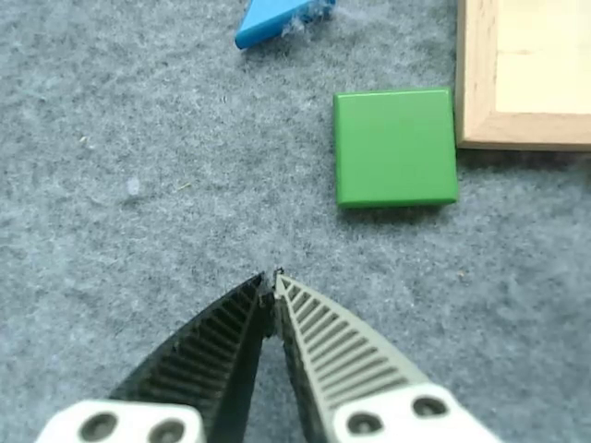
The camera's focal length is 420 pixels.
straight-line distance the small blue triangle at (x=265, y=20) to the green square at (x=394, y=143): 5.6 centimeters
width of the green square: 3.4 centimeters
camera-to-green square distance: 12.4 centimeters
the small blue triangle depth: 13.1 centimeters
